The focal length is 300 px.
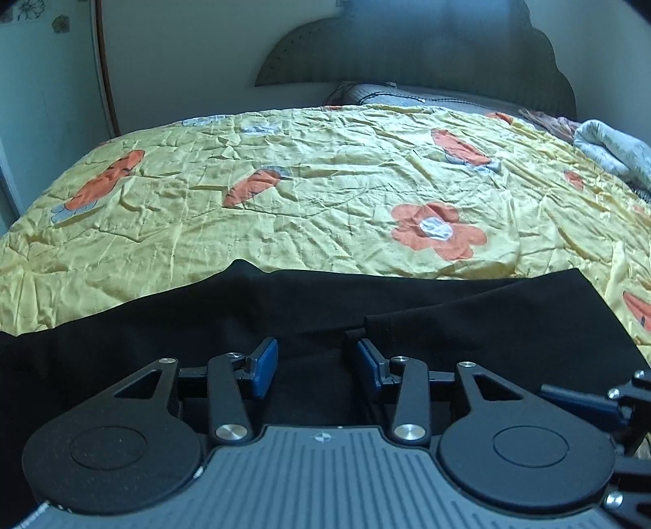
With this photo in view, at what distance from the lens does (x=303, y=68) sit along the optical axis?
1.156 metres

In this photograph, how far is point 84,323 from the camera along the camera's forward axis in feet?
0.516

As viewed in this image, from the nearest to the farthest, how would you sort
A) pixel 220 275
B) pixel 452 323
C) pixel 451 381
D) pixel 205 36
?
pixel 451 381 → pixel 452 323 → pixel 220 275 → pixel 205 36

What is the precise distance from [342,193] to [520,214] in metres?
0.218

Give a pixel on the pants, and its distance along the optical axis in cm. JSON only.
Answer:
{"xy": [448, 318], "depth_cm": 17.2}

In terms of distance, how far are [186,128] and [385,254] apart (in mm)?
544

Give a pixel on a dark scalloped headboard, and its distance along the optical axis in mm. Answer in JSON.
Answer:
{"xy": [407, 53], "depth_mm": 1138}

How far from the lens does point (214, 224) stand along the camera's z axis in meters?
0.283

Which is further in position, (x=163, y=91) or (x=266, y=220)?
(x=163, y=91)

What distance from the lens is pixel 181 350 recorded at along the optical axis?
0.156m

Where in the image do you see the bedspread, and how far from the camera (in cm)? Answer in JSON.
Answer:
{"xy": [325, 183], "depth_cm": 34.8}

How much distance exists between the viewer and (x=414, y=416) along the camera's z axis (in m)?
0.066

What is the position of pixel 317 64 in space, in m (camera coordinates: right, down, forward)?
(-0.034, -0.896, 1.148)

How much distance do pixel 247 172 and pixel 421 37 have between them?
1308 mm

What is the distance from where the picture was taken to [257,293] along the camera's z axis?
18.4cm

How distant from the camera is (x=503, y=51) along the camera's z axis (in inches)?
43.85

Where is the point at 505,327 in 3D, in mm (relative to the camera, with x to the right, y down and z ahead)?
(120, 41, 174)

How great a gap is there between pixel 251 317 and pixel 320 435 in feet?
0.397

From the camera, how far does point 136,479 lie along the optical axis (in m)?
0.040
